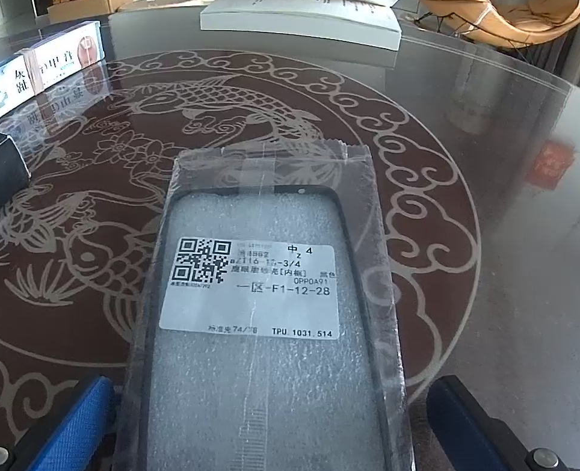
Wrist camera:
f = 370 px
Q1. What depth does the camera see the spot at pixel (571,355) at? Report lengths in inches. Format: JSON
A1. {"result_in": 4.9}

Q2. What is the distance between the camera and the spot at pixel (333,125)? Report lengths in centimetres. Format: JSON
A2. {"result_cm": 21.8}

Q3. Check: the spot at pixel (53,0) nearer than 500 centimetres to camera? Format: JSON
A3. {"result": true}

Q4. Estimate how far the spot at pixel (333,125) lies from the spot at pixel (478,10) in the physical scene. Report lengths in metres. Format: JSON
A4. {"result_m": 1.883}

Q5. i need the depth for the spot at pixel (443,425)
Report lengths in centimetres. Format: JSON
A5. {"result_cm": 9.1}

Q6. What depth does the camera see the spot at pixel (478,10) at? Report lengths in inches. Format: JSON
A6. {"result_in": 56.7}

